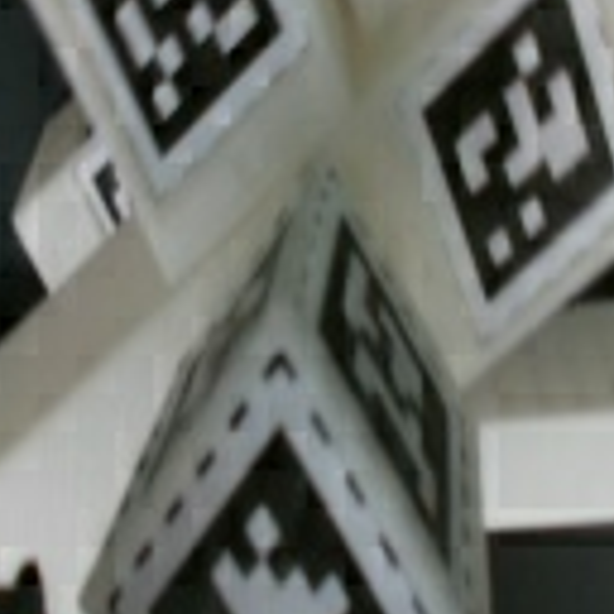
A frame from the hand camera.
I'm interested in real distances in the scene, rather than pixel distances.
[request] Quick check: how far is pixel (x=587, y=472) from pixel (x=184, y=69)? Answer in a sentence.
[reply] Pixel (x=184, y=69) lies at a distance from pixel (x=587, y=472) of about 5.6 inches.
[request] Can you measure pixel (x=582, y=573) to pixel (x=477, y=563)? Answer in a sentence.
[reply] Measured in 3D, the distance from pixel (x=582, y=573) to pixel (x=477, y=563) is 7.4 inches.
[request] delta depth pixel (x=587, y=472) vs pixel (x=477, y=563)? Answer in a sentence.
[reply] The distance from the camera to pixel (x=587, y=472) minus the distance to pixel (x=477, y=563) comes out to 4.7 inches.
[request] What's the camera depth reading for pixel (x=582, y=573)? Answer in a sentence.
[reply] The camera's distance to pixel (x=582, y=573) comes out to 9.9 inches.
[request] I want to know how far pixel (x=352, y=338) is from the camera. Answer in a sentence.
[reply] From the viewpoint of this photo, pixel (x=352, y=338) is 3.1 inches away.
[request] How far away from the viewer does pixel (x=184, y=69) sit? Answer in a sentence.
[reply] Pixel (x=184, y=69) has a depth from the camera of 3.8 inches.
